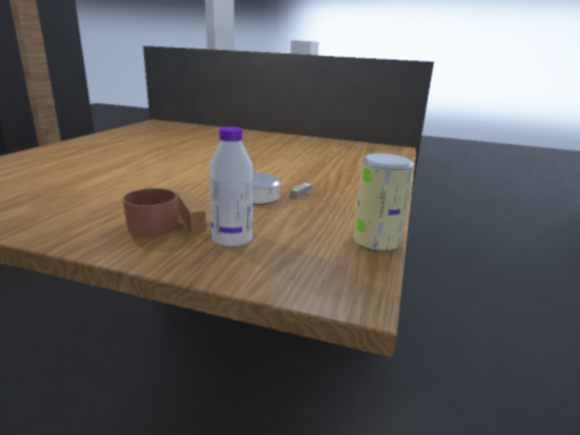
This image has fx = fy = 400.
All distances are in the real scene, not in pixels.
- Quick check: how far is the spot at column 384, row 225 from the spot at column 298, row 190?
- 225 millimetres
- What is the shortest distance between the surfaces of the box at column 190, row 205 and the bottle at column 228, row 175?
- 13 millimetres
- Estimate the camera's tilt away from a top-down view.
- 67°
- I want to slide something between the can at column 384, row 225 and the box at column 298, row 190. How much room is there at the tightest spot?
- 161 millimetres
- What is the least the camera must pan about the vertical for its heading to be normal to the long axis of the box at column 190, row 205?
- 64°
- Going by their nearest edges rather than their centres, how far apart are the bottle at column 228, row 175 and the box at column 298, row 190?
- 158 millimetres
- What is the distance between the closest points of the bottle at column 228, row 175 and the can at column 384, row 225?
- 144 millimetres
